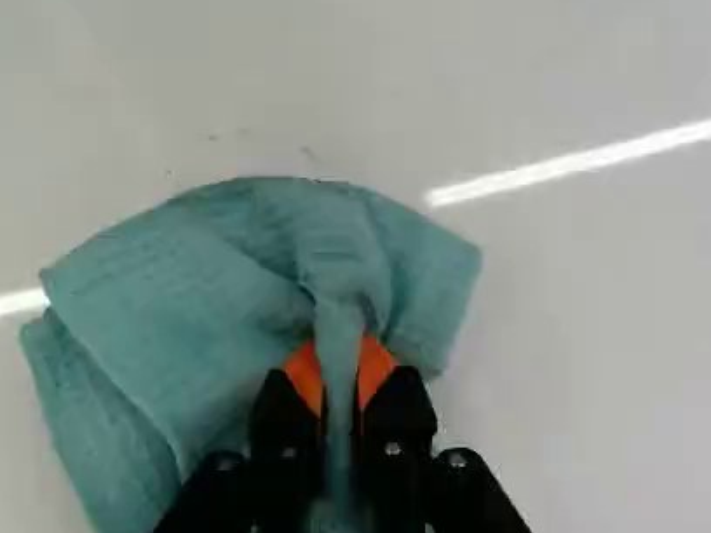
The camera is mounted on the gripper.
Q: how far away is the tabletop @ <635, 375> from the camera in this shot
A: 8.5 inches.
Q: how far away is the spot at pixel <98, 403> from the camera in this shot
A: 6.5 inches.
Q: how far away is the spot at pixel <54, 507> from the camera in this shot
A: 7.2 inches.
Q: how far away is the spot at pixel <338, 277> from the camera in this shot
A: 6.6 inches.
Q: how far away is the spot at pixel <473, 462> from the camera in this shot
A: 4.8 inches.
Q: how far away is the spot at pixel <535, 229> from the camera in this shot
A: 9.3 inches.
